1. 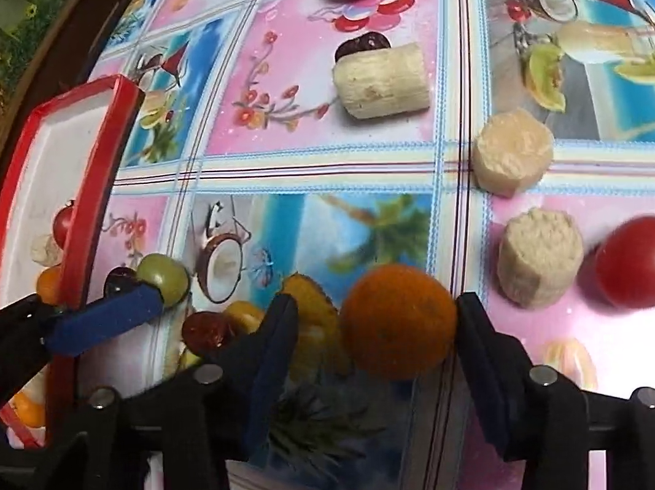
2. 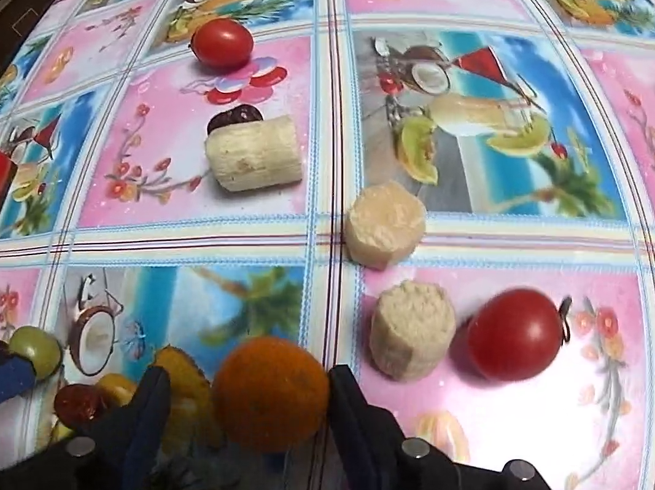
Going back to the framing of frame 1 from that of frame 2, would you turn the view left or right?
left
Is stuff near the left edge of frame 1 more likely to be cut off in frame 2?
yes
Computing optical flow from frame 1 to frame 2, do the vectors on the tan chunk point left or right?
left
